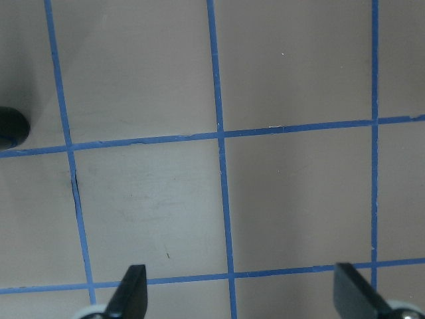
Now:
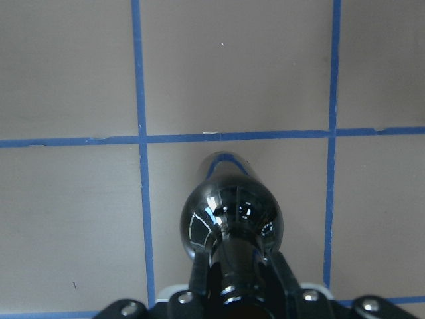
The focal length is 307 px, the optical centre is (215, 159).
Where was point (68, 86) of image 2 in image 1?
[160, 96]
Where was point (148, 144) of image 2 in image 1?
[225, 138]
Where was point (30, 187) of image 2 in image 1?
[132, 177]
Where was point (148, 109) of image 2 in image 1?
[224, 110]
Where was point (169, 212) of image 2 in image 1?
[242, 193]
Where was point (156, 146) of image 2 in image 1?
[231, 140]
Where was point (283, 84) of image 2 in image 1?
[333, 84]
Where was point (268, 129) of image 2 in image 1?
[322, 121]
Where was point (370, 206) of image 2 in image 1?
[409, 180]
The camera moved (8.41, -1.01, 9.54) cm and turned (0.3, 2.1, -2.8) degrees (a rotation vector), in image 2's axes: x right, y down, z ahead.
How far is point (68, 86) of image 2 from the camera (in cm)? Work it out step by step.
Same point in image 1: (160, 96)
Lens distortion: small
Without the rotation = (160, 96) rotated by (-0.3, -2.1, 2.8) degrees = (152, 94)
Parallax in x = 152 − 68 = 84 px
Pixels from centre = 152 − 215 = -63 px
Depth = (focal length × move right − pixels from centre × move ahead) / parallax = (307 × 8.41 − (-63) × 9.54) / 84 = (2581.87 − (-601.02)) / 84 = 3182.89 / 84 = 37.9 cm
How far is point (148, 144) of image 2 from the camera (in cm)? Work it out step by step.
Same point in image 1: (225, 138)
Lens distortion: small
Without the rotation = (225, 138) rotated by (-0.3, -2.1, 2.8) degrees = (215, 140)
Parallax in x = 215 − 148 = 67 px
Pixels from centre = 215 − 215 = 0 px
Depth = (focal length × move right − pixels from centre × move ahead) / parallax = (307 × 8.41 − 0 × 9.54) / 67 = (2581.87 − 0) / 67 = 2581.87 / 67 = 38.5 cm
